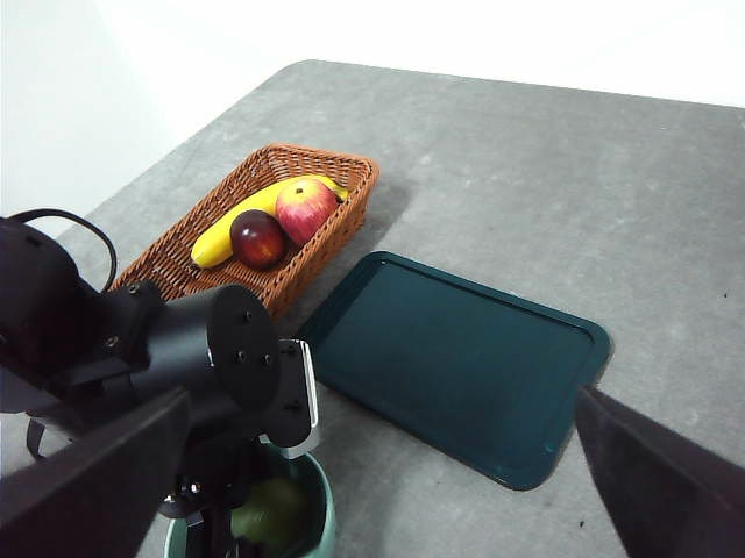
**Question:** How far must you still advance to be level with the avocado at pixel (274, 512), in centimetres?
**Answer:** Roughly 17.0 centimetres

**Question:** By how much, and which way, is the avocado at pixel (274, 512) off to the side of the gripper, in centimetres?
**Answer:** Left by 7.3 centimetres

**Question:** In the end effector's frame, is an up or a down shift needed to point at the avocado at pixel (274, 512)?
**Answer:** Down

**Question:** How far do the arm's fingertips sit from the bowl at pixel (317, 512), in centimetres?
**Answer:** Roughly 28.8 centimetres

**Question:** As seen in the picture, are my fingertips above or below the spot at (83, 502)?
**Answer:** Above

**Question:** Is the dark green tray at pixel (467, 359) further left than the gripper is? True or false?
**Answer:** False

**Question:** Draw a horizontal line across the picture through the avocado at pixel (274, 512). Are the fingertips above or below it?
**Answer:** Above

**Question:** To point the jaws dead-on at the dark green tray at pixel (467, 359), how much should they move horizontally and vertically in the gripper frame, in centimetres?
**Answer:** Right by 7.7 centimetres and down by 16.9 centimetres

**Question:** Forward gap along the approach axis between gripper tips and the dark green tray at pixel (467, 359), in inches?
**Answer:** Roughly 12.2 inches

